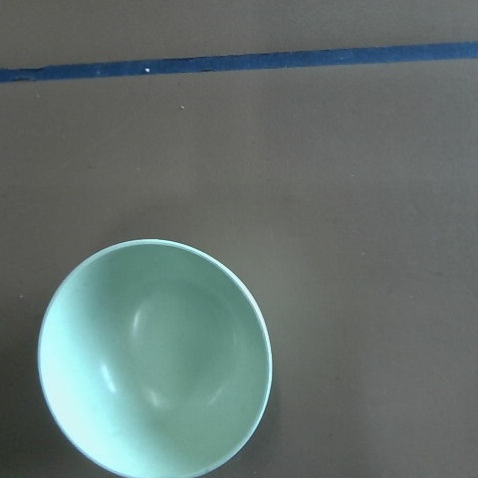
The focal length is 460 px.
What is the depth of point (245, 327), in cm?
28.4
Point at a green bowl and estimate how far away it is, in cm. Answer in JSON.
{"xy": [154, 348], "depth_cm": 30.1}
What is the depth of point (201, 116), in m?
0.307
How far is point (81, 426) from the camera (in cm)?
27.1
